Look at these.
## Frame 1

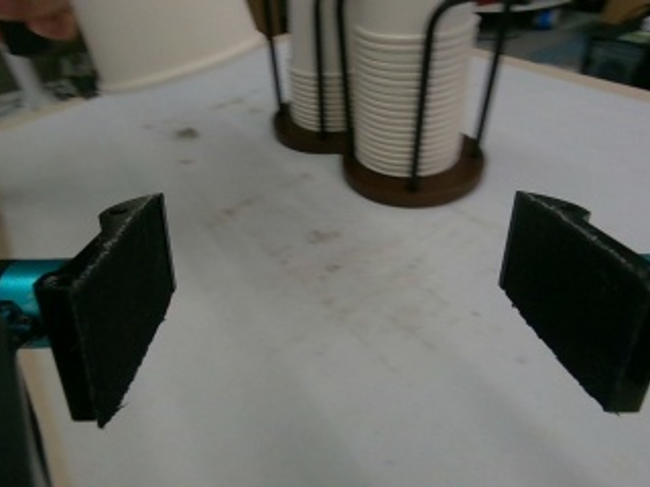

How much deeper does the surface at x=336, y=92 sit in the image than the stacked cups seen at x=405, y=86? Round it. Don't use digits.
Eight centimetres
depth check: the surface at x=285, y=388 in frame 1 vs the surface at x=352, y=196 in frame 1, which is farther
The surface at x=352, y=196 in frame 1
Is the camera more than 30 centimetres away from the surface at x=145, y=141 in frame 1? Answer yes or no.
Yes
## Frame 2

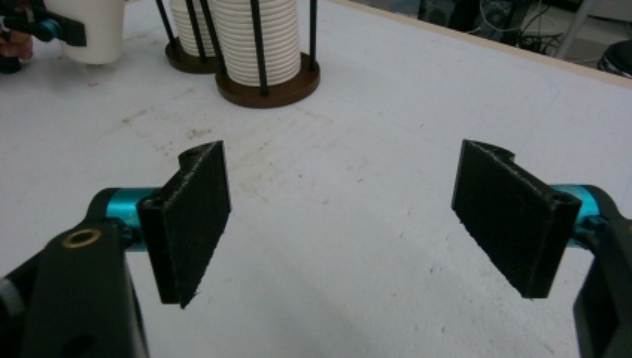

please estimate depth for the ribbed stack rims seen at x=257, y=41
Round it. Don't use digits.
Twenty-seven centimetres
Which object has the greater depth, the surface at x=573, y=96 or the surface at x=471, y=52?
The surface at x=471, y=52
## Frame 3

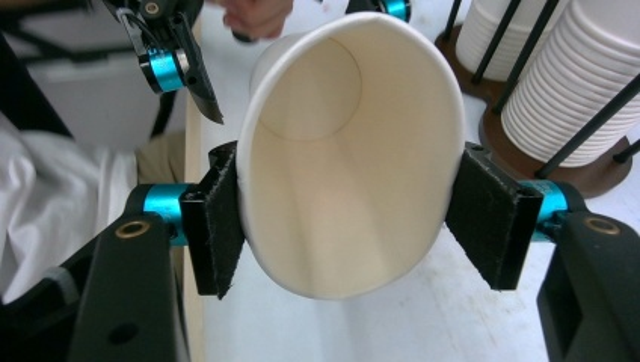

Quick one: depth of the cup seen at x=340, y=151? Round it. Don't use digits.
Sixteen centimetres
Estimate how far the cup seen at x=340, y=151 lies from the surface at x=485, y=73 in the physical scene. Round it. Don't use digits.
Twenty centimetres
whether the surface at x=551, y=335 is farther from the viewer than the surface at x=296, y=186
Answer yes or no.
No
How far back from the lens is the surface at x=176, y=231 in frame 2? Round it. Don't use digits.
Eight centimetres
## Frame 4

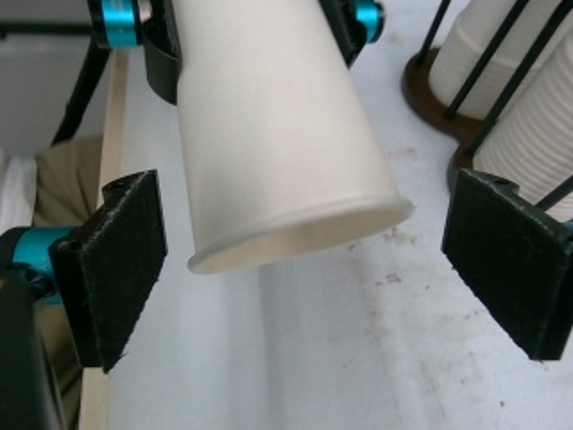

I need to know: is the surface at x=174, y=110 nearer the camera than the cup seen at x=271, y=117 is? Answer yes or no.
No
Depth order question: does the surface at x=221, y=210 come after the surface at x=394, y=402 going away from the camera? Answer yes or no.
No
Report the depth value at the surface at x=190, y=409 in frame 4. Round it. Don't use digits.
Nineteen centimetres
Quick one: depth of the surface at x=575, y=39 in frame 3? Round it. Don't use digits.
Nineteen centimetres
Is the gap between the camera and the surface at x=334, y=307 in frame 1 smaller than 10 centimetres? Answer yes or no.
No
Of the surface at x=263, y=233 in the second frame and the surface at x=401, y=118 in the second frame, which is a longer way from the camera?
The surface at x=401, y=118 in the second frame
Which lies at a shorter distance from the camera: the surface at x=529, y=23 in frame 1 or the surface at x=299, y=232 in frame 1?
The surface at x=299, y=232 in frame 1
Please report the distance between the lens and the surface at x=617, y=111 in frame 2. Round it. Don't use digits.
Twenty-nine centimetres
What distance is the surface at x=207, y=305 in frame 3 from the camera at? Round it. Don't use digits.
Twenty centimetres
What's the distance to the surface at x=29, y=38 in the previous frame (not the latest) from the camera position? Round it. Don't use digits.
One hundred nineteen centimetres
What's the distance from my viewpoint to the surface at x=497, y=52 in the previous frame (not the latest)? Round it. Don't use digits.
Twenty-seven centimetres
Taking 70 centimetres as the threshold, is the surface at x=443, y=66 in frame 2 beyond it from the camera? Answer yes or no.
No
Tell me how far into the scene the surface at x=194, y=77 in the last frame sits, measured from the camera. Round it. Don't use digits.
Eleven centimetres
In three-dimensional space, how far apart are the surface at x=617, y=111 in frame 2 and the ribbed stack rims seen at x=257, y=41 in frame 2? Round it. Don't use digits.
Thirty-three centimetres
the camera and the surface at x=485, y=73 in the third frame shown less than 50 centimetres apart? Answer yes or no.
Yes
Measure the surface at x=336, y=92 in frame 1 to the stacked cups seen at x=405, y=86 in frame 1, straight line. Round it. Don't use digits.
Nine centimetres
